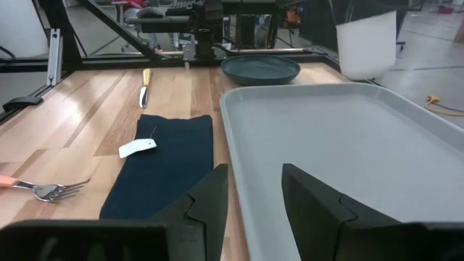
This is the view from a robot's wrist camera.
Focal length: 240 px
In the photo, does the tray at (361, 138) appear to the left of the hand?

No

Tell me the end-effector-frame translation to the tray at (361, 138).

Right 19.3 cm / down 8.5 cm / forward 25.1 cm

